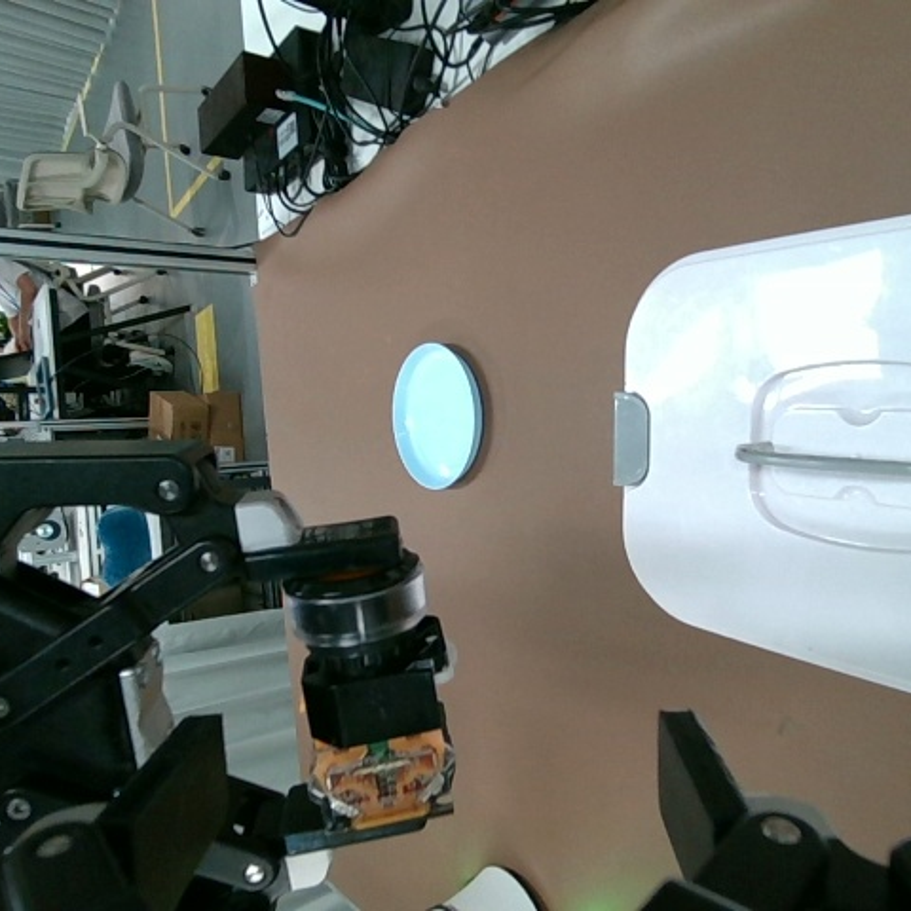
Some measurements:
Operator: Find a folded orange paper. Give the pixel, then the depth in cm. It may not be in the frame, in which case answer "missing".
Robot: missing
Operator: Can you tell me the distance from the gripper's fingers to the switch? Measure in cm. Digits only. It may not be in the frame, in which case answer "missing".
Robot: 2.2
